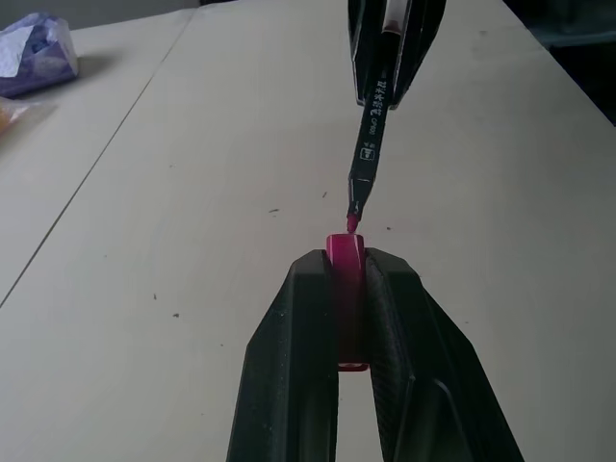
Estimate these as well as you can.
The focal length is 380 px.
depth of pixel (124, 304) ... 20 centimetres.
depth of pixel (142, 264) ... 22 centimetres.
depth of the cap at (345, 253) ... 9 centimetres.
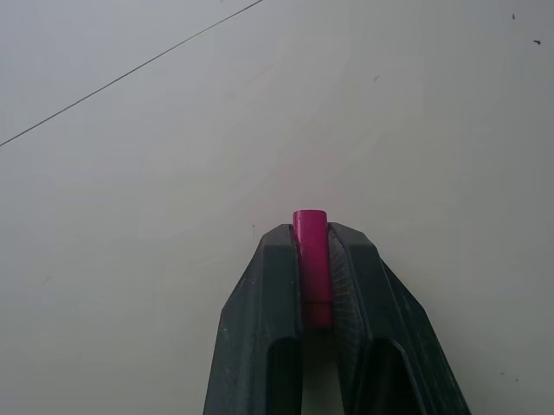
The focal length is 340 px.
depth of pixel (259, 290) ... 7 centimetres.
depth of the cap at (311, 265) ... 9 centimetres.
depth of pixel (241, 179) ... 12 centimetres.
